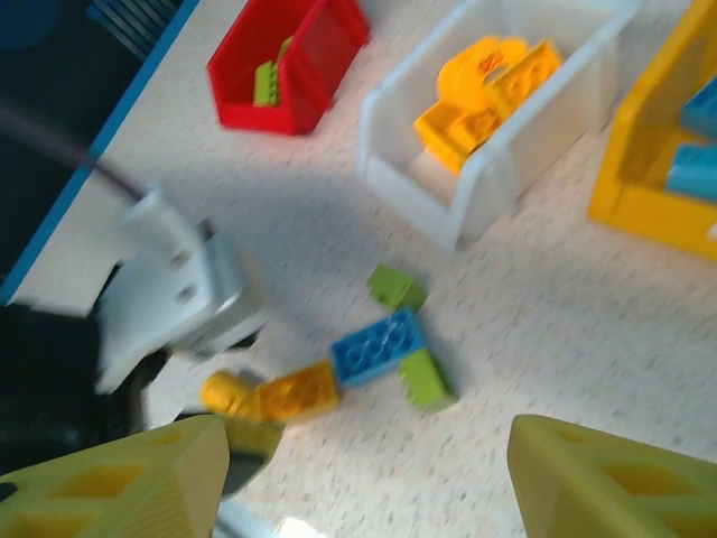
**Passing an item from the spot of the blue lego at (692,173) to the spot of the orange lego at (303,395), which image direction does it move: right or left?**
left

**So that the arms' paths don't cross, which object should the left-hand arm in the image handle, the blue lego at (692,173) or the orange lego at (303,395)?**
the orange lego

